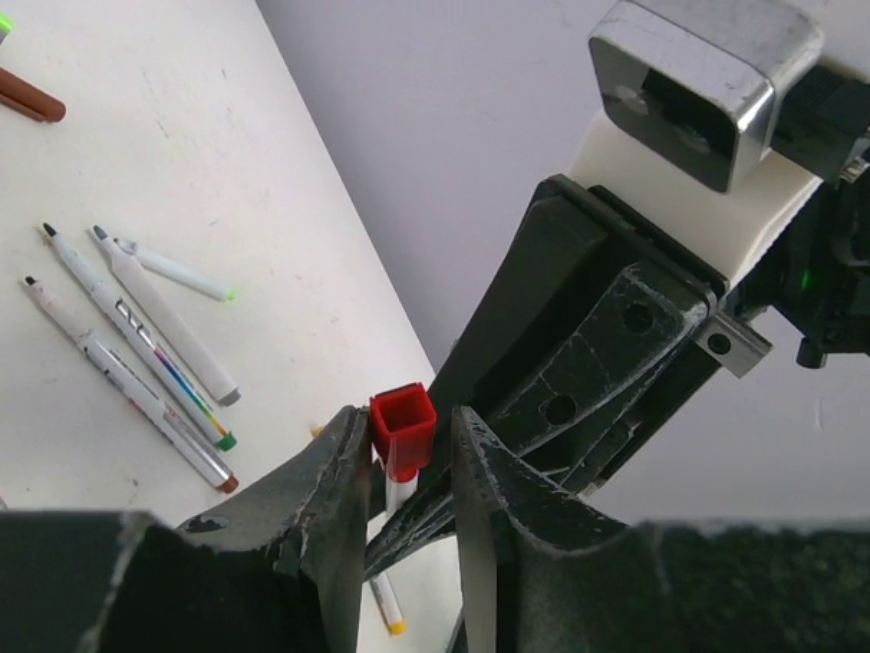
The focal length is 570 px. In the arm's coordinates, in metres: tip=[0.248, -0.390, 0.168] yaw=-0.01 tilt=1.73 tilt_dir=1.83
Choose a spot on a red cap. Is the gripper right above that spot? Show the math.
Red cap: pixel (402, 412)
Spot straight below the gripper: (47, 587)
Offset right in the picture ≈ -0.011 m (as if seen from straight overhead; perspective puts the point's pixel right of the landing spot)
Offset up in the picture ≈ -0.012 m (as if seen from straight overhead; perspective puts the point's pixel above the landing spot)
Picture right, in the arm's axes = (cos(yaw), sin(yaw)) = (cos(-0.01), sin(-0.01)) = (1.000, -0.010)
Picture up, in the arm's axes = (-sin(yaw), cos(yaw)) = (0.010, 1.000)
Move = offset right * picture right + offset up * picture up = -0.011 * (1.000, -0.010) + (-0.012) * (0.010, 1.000) = (-0.011, -0.012) m
New position = tip + move = (0.248, -0.390) + (-0.011, -0.012) = (0.237, -0.402) m
Distance to move = sqrt((-0.011)^2 + (-0.012)^2) = 0.016 m
Lined up (within 0.02 m)? 0.016 < 0.02, so yes
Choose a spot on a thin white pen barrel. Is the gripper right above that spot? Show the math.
Thin white pen barrel: pixel (160, 264)
Spot straight below the gripper: (47, 587)
Offset right in the picture ≈ -0.049 m (as if seen from straight overhead; perspective puts the point's pixel right of the landing spot)
Offset up in the picture ≈ 0.162 m
Picture right, in the arm's axes = (cos(yaw), sin(yaw)) = (cos(-0.01), sin(-0.01)) = (1.000, -0.010)
Picture up, in the arm's axes = (-sin(yaw), cos(yaw)) = (0.010, 1.000)
Move = offset right * picture right + offset up * picture up = -0.049 * (1.000, -0.010) + 0.162 * (0.010, 1.000) = (-0.047, 0.162) m
New position = tip + move = (0.248, -0.390) + (-0.047, 0.162) = (0.201, -0.228) m
Distance to move = sqrt((-0.047)^2 + 0.162^2) = 0.169 m
Lined up (within 0.02 m)? 0.169 >= 0.02, so no
